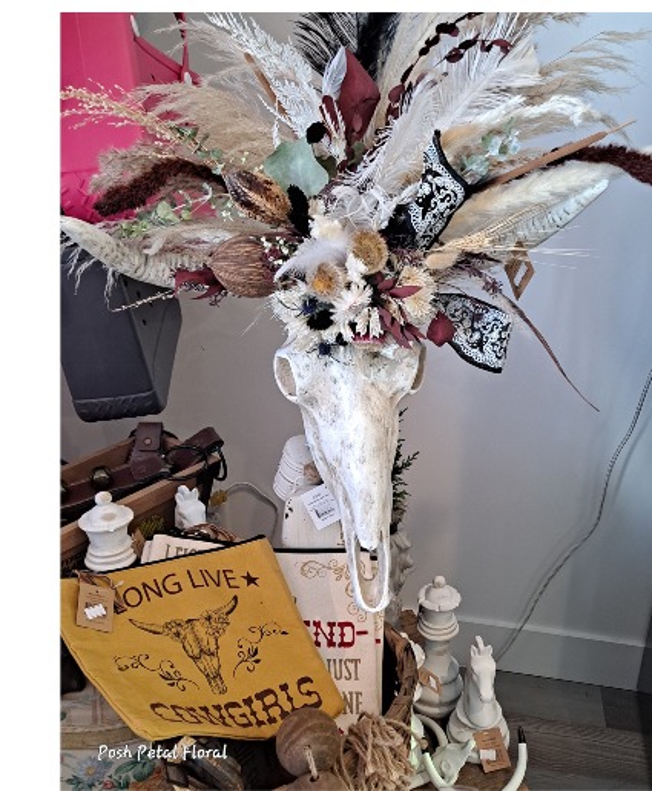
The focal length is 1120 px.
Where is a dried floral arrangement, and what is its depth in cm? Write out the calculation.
Pixel: (361, 174)
Edge pixels: (62, 220), (646, 151)
Size in the image = √((646 - 62)² + (220 - 151)²) = 588 px
Actual size ≈ 86.9 cm
Distance = focal length · actual size / size in the image = 1120 · 86.9 / 588 = 165.5 cm
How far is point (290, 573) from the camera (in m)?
1.871
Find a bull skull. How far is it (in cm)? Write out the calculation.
Pixel: (355, 440)
Edge pixels: (352, 344), (376, 612)
Size in the image = √((376 - 352)² + (612 - 344)²) = 269 px
Actual size ≈ 40.2 cm
Distance = focal length · actual size / size in the image = 1120 · 40.2 / 269 = 167.4 cm
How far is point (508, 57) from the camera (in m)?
1.576
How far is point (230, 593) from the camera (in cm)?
179.9
